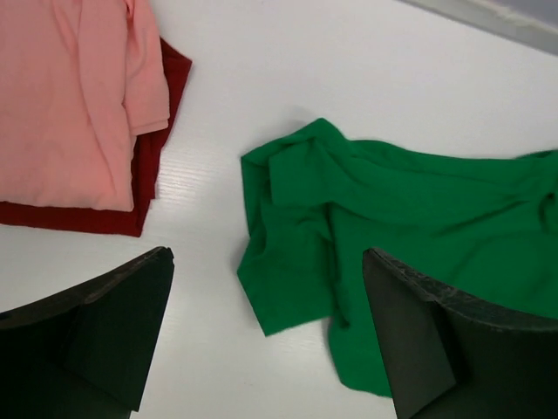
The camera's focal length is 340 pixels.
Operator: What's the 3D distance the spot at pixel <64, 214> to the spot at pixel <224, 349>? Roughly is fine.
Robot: Around 21 centimeters, point to point.
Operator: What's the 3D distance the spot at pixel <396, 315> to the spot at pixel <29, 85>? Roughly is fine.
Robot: Around 32 centimeters, point to point.
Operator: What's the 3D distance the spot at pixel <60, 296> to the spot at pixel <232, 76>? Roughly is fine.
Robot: Around 31 centimeters, point to point.
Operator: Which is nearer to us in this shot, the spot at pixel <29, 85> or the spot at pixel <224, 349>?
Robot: The spot at pixel <29, 85> is nearer.
